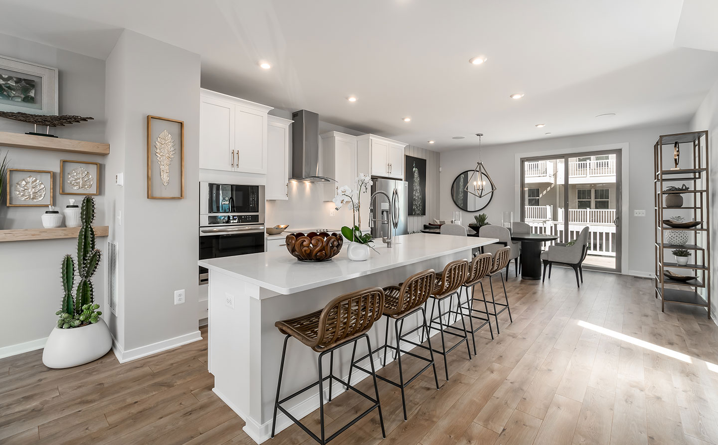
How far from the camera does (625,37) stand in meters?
2.60

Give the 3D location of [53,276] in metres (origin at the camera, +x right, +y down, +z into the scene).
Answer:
(-2.65, 0.47, 2.86)

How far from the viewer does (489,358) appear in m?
2.69

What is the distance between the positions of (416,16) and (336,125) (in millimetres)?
3193

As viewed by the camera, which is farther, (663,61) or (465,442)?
(663,61)

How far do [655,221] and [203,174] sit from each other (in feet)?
19.1

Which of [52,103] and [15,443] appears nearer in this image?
[15,443]

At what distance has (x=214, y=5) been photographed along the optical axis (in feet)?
7.34

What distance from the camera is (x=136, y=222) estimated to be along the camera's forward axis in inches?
104

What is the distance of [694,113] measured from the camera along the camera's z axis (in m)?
4.70

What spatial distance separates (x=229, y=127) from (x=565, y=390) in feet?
12.1

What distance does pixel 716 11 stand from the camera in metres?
2.11

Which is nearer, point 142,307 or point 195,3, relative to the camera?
point 195,3

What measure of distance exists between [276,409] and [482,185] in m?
6.11

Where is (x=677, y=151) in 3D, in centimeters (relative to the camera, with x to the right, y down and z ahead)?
(377, -84, 391)

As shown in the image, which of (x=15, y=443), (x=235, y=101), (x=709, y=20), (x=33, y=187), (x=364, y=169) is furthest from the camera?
(x=364, y=169)

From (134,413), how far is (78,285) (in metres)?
1.52

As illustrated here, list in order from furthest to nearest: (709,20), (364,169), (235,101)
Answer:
(364,169) > (235,101) > (709,20)

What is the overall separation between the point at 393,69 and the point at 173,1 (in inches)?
74.8

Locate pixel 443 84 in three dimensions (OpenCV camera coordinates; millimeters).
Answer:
(932, -1521, 3641)

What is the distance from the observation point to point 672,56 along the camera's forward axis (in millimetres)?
2926

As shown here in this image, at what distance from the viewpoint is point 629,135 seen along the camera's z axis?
5746 mm

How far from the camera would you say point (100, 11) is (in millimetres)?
2307
